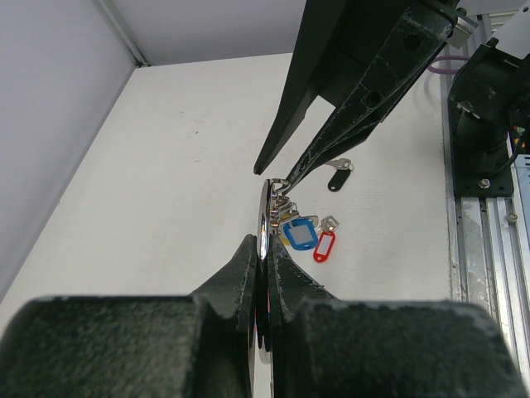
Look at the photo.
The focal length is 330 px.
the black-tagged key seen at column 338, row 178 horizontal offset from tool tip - 11 cm right
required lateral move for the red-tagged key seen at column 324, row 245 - Right
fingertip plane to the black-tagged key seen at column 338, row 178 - 27 cm
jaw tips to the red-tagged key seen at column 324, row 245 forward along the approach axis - 17 cm
